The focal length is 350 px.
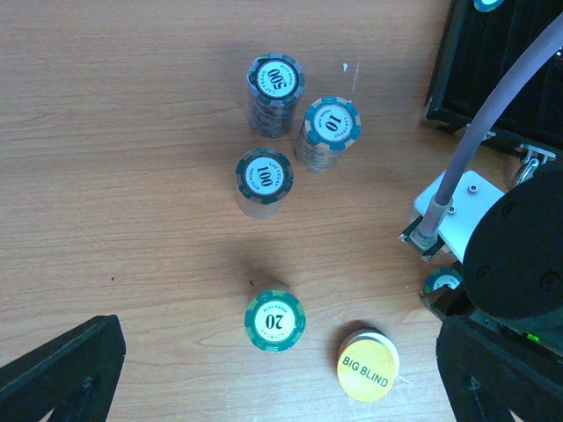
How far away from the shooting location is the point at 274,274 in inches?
11.56

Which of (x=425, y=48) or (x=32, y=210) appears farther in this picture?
(x=425, y=48)

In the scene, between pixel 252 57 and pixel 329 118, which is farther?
pixel 252 57

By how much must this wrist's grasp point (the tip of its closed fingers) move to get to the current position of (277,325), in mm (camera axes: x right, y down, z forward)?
(-1, 39, 128)

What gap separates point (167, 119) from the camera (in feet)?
0.99

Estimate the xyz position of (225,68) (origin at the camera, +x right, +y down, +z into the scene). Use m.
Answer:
(-0.048, -0.132, 0.312)

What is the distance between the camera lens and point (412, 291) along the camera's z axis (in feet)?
0.99

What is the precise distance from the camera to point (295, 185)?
11.99 inches

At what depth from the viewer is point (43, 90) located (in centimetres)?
29.7

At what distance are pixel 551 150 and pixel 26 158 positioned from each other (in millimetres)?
448

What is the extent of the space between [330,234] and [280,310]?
10.0cm

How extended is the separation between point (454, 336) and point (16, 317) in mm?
321

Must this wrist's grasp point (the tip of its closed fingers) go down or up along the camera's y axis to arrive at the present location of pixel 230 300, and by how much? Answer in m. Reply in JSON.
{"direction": "down", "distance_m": 0.039}

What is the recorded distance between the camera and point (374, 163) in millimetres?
313

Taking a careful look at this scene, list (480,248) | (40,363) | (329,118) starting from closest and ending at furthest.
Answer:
(40,363), (480,248), (329,118)

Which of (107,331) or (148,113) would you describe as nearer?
(107,331)

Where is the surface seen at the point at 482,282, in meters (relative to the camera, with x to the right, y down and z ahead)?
(0.074, 0.025, 0.124)

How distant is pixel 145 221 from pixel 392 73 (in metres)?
0.26

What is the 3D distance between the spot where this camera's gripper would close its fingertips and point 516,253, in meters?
0.09

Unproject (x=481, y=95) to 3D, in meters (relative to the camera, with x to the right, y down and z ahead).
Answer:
(0.183, -0.106, 0.307)

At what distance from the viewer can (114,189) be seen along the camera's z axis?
0.29 m

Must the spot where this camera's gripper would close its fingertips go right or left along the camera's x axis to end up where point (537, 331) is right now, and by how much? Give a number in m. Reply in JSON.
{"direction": "right", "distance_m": 0.080}

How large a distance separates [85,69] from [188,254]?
0.19m

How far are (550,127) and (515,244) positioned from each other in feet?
0.87

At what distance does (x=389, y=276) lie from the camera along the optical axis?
0.989 feet

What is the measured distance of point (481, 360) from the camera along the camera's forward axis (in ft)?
0.24

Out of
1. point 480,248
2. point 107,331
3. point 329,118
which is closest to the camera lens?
point 107,331
